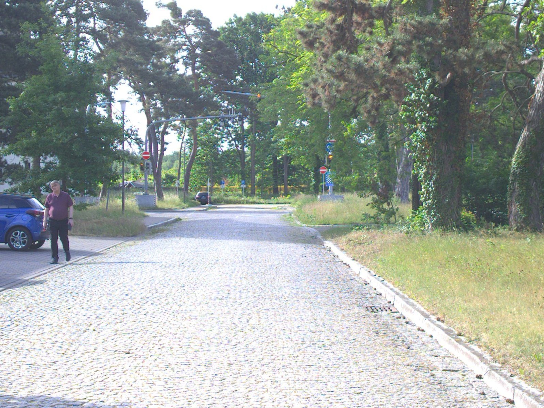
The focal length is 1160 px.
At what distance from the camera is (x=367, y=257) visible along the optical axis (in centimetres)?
2455

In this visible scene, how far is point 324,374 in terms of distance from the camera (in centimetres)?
1000

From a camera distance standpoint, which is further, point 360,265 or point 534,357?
point 360,265

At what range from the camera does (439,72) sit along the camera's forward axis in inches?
1054

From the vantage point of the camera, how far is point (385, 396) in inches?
350

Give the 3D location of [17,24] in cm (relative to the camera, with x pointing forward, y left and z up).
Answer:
(4765, 1044, 732)

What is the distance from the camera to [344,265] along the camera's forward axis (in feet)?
82.4

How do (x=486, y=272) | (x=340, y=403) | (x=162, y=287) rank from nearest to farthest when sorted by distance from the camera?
(x=340, y=403) < (x=486, y=272) < (x=162, y=287)

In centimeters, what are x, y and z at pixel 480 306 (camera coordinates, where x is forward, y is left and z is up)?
(1382, -247, -121)

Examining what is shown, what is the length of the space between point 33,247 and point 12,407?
858 inches

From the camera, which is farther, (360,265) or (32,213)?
(32,213)

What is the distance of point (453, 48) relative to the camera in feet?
78.8

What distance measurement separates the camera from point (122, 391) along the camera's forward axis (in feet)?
28.9

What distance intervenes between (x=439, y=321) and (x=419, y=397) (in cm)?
477

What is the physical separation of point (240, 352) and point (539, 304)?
144 inches

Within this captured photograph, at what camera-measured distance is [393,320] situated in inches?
580

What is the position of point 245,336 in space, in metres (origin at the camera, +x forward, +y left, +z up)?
(12.34, 0.28, -1.40)

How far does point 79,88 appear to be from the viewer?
42.0m

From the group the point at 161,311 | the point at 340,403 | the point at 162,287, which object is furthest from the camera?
the point at 162,287

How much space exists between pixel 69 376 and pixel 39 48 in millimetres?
43168

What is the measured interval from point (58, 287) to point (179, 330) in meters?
6.51

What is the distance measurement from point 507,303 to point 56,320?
5.40 meters
